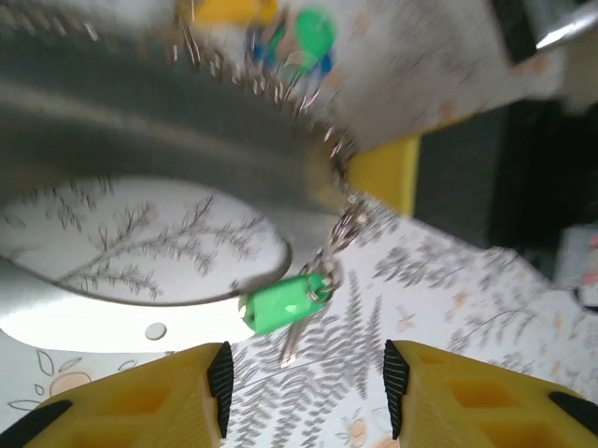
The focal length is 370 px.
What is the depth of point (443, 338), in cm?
25.9
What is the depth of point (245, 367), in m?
0.172
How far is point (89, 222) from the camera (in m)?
0.135
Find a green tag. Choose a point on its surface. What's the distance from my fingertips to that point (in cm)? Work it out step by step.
Where the fingertips would meet: at (309, 357), depth ≈ 9.4 cm
Green tag: at (283, 303), depth ≈ 17.5 cm
Forward = object depth - fingertip depth = 17.5 - 9.4 = 8.1 cm
Right of the fingertips ≈ -1.1 cm
Down from the fingertips ≈ 0.4 cm
Distance = sqrt(forward^2 + right^2 + down^2) = sqrt(8.1^2 + (-1.1)^2 + 0.4^2) = 8.2 cm
